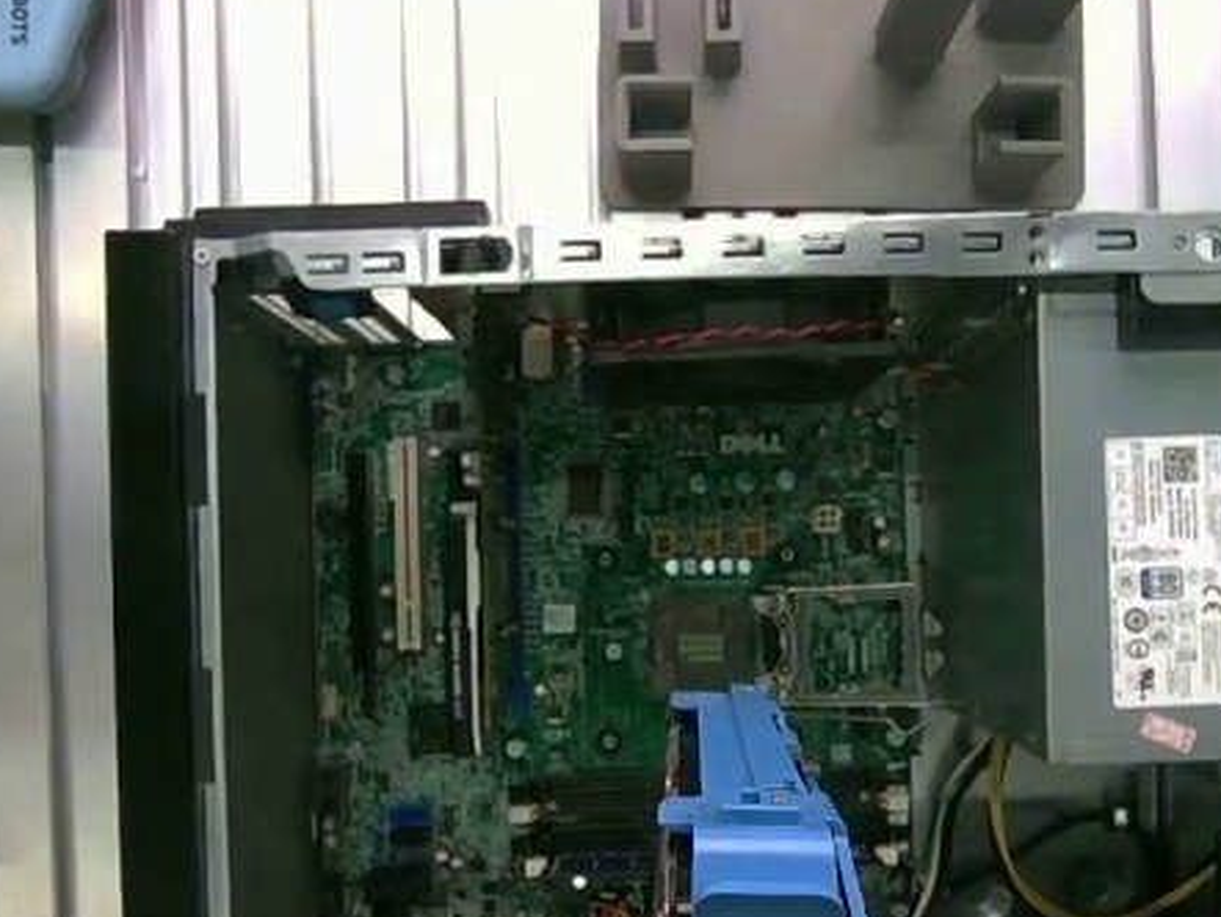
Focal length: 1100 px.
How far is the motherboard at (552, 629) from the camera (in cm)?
44.5
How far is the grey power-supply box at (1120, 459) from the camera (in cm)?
31.7
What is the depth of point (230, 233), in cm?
31.0
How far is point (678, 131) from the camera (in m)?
0.456
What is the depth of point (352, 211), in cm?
33.1
